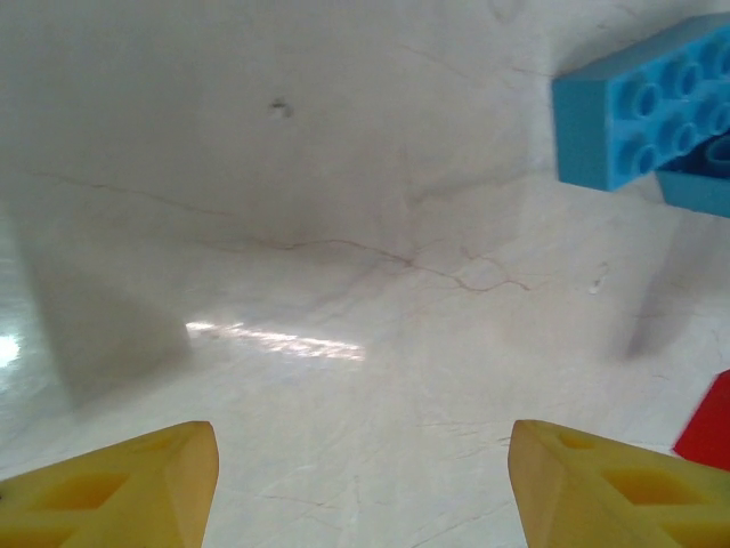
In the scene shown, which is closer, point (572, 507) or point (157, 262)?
point (572, 507)

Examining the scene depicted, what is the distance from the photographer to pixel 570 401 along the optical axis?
19.2 cm

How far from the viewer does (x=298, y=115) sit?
10.0 cm

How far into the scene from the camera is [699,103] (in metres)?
0.129

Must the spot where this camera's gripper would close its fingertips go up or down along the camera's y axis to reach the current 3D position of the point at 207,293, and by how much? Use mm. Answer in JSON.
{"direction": "up", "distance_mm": 31}

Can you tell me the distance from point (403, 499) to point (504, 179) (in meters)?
0.119

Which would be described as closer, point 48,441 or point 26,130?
point 26,130

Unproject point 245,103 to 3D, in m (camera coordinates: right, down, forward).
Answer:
(-0.024, -0.037, 0.095)

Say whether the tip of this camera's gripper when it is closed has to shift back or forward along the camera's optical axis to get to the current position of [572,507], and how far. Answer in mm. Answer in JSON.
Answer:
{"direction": "back", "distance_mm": 25}

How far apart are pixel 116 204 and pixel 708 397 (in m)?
0.192

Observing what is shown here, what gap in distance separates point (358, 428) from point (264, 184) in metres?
0.083

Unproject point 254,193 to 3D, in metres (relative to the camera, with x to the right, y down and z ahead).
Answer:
(-0.024, -0.019, 0.102)

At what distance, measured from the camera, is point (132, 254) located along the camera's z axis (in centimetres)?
9.5

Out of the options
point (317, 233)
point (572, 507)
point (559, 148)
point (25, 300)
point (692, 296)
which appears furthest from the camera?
point (692, 296)

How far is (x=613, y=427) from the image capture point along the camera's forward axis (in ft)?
0.714

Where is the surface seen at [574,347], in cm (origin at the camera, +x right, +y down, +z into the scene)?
(8.7, 2.9, 18.0)

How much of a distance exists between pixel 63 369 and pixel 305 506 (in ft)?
0.284

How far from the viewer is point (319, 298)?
0.120m

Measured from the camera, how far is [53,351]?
3.75 inches

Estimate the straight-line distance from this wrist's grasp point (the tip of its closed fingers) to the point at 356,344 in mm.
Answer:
41

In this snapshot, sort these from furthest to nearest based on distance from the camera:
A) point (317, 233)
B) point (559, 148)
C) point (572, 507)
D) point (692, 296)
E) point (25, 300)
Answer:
point (692, 296) > point (559, 148) > point (317, 233) > point (25, 300) > point (572, 507)

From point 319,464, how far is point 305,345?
45 mm

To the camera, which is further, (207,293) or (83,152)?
(207,293)

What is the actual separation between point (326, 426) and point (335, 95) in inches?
3.70

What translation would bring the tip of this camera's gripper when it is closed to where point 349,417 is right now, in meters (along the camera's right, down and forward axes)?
(-0.004, 0.009, 0.047)

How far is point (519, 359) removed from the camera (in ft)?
0.545

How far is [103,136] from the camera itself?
0.086 m
